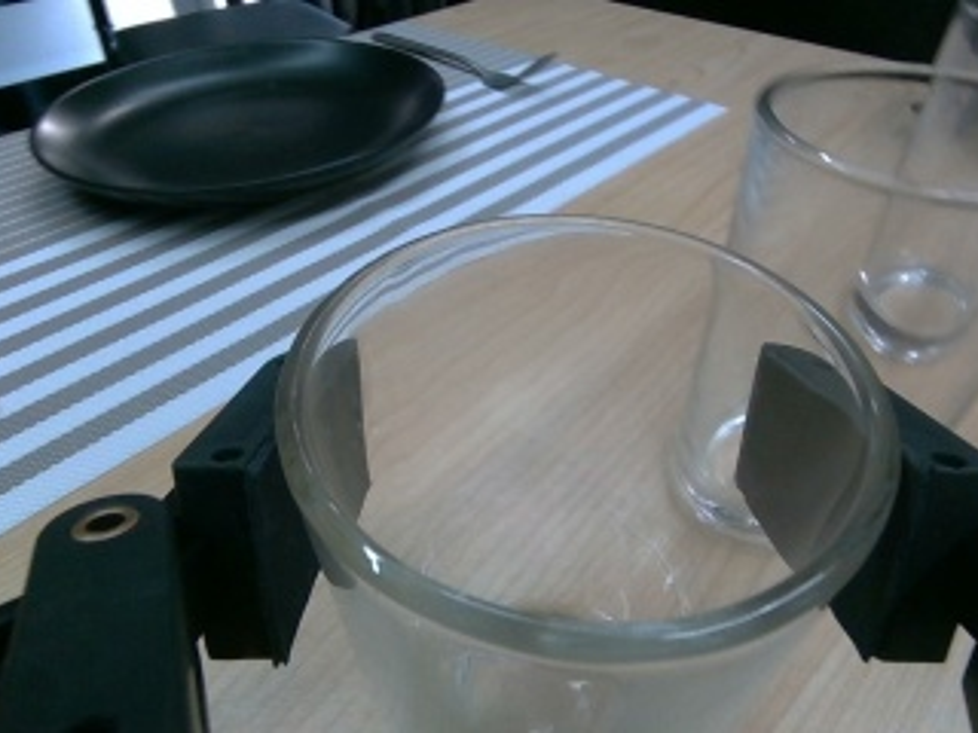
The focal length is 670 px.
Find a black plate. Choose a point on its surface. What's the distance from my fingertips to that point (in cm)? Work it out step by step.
Where the fingertips would meet: pixel (549, 411), depth ≈ 11.4 cm
Black plate: pixel (246, 123), depth ≈ 38.1 cm
Ahead = object depth - fingertip depth = 38.1 - 11.4 = 26.7 cm
Right of the fingertips ≈ -15.2 cm
Down from the fingertips ≈ -14.8 cm
Total distance = √(ahead² + right² + down²) = √(26.7² + (-15.2)² + (-14.8)²) = 34.1 cm
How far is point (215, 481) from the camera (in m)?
0.07
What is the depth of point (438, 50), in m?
0.49
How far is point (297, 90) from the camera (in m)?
0.41
